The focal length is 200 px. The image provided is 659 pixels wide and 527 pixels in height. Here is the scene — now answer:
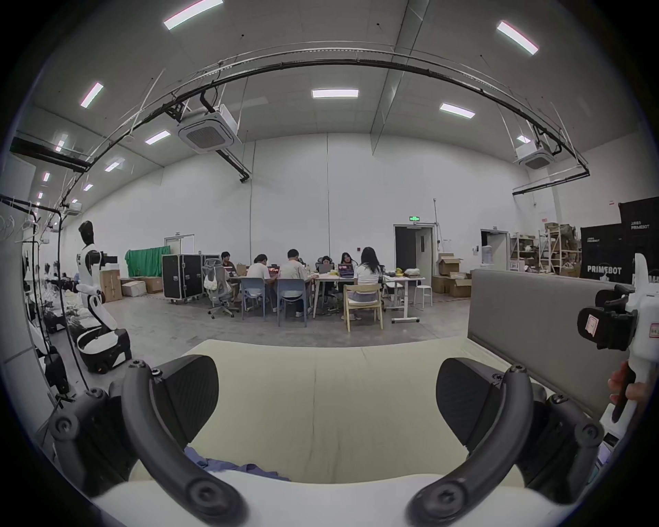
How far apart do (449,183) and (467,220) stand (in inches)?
60.23

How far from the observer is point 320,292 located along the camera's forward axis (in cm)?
442.0

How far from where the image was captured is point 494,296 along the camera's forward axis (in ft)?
3.013

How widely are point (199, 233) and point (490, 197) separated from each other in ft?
37.601

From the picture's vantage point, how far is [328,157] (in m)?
5.924

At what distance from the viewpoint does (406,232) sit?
671.3 centimetres

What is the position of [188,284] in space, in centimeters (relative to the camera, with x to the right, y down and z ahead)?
(-378.1, 53.5, 432.3)

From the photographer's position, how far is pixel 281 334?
8.939ft

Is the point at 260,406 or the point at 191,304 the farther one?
the point at 191,304

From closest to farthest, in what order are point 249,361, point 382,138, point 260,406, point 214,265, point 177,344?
point 260,406, point 249,361, point 177,344, point 214,265, point 382,138

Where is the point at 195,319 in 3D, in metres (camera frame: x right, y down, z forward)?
(-2.581, 1.058, 3.089)

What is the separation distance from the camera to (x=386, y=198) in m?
5.968

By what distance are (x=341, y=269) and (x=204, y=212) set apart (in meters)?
5.682

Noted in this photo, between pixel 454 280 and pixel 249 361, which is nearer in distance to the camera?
pixel 249 361

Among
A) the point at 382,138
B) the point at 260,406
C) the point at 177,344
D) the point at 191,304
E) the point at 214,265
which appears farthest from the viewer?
the point at 382,138

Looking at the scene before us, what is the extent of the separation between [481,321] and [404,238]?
239.02 inches

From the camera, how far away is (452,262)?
17.614 ft

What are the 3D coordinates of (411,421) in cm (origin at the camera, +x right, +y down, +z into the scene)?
(30.0, 58.1, 53.0)

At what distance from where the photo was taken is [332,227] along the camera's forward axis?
19.684 feet

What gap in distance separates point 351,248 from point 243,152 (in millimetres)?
5219

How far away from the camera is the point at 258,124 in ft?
16.351

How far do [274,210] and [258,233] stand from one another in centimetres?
90.9

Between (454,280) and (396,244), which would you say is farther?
(396,244)
